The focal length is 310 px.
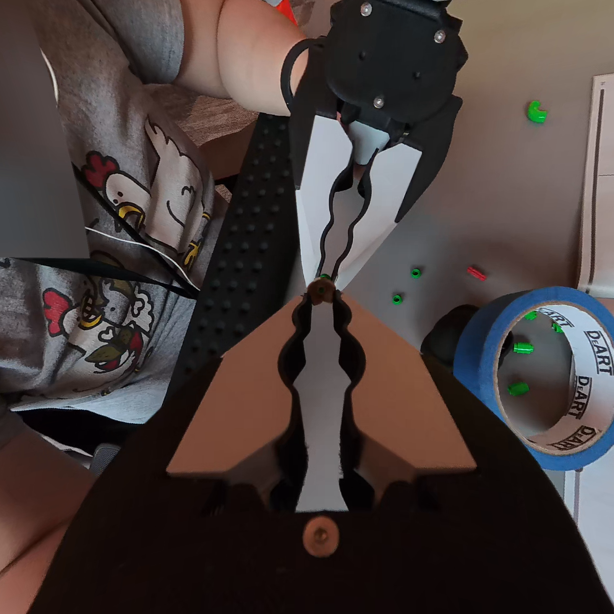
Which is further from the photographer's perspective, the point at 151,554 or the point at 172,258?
the point at 172,258

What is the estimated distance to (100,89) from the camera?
11.20 inches

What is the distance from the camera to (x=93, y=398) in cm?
34.9

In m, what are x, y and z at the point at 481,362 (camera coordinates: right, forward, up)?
(0.092, 0.153, -0.029)

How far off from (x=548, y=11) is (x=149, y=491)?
1.533 ft

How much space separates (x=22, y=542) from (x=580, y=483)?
359 mm

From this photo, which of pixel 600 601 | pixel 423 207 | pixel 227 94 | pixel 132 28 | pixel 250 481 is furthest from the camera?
pixel 227 94

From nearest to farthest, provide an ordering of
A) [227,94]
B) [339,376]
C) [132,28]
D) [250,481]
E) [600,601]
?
[600,601] < [250,481] < [339,376] < [132,28] < [227,94]

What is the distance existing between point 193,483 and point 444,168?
1.022ft

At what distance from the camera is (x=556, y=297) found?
0.16 m

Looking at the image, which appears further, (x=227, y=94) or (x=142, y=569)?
(x=227, y=94)

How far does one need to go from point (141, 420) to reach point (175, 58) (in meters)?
0.45

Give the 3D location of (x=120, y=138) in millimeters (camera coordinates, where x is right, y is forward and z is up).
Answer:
(-166, 297, 150)

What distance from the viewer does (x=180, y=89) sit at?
2.04 meters

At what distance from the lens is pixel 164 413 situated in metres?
0.08

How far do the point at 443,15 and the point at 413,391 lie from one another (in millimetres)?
194

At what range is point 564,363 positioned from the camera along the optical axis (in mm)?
193

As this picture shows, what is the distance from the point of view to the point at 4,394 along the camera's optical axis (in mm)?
259

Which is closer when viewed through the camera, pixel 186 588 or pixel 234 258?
pixel 186 588

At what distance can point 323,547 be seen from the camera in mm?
51

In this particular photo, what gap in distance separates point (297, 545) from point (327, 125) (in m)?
0.19

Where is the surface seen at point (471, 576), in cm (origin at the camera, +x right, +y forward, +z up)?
(2.5, 4.2, -4.0)

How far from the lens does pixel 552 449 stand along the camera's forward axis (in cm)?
15.4
